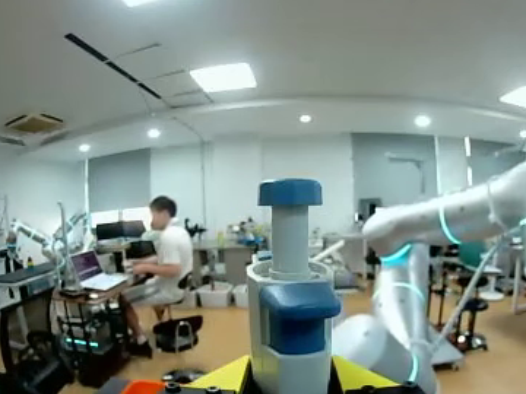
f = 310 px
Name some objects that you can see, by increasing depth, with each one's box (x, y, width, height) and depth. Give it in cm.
- computer monitor: [72, 251, 30, 31], 204.2 cm
- laptop: [72, 251, 57, 39], 205.7 cm
- black office chair: [454, 270, 35, 82], 231.1 cm
- round black stool: [456, 298, 33, 54], 233.7 cm
- white storage box: [197, 282, 35, 26], 371.6 cm
- white storage box: [232, 285, 16, 23], 378.3 cm

